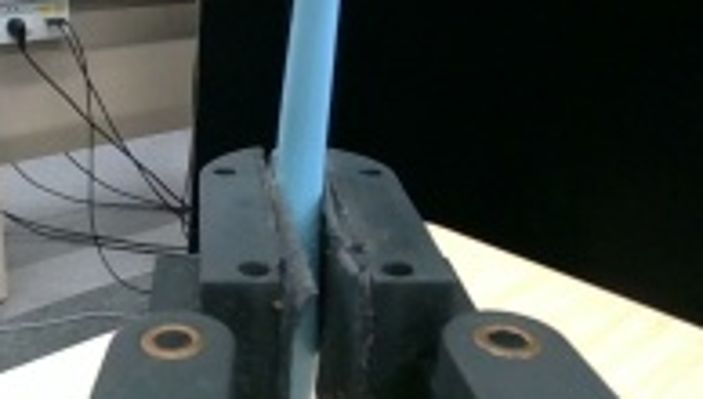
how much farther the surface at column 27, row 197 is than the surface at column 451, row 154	0.84 meters
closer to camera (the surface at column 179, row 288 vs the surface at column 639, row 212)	the surface at column 179, row 288
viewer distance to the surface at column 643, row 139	1.19 meters
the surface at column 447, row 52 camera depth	1.35 meters
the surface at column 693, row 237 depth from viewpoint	1.18 meters
